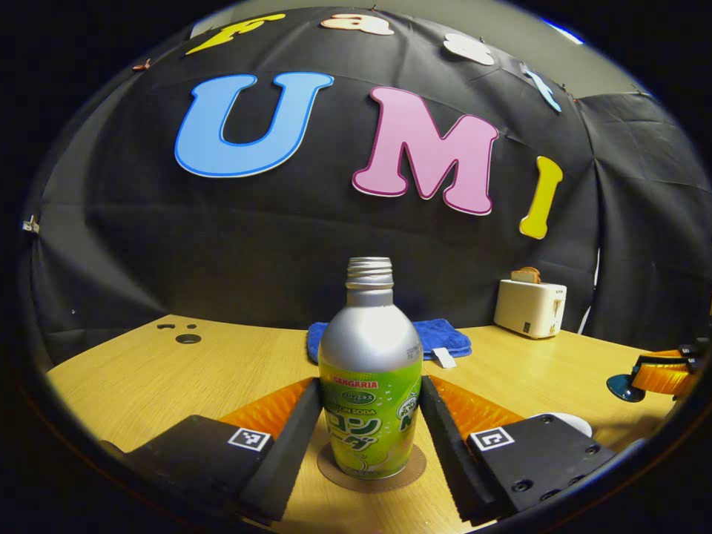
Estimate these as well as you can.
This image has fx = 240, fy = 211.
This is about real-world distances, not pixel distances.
The distance of the spot at pixel (187, 350) from the spot at pixel (212, 256) is about 21.8 centimeters.
Measured from the camera, the closer of the spot at pixel (187, 350) and the spot at pixel (517, 217) is the spot at pixel (187, 350).
The spot at pixel (317, 126) appears at a camera distance of 40.2 centimeters.
The spot at pixel (332, 214) sits 45.5 centimeters from the camera.
Checking the spot at pixel (212, 256) against the spot at pixel (390, 397), the farther from the camera turns out to be the spot at pixel (212, 256).
The estimated distance from the spot at pixel (535, 350) to the spot at pixel (317, 126) is 74.9 centimeters.
The real-world distance between the spot at pixel (517, 217) and the spot at pixel (332, 214) is approximately 51.5 centimeters.
Relative to the camera, the spot at pixel (535, 350) sits at a depth of 41.1 centimeters.
